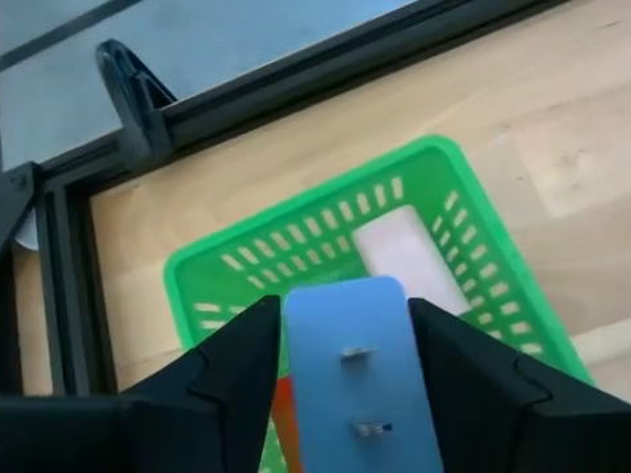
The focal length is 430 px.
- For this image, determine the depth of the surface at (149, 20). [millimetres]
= 1411
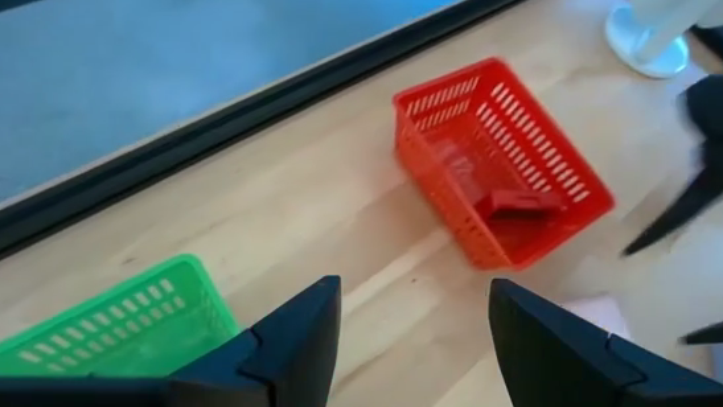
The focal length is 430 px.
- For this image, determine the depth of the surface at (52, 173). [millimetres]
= 1139
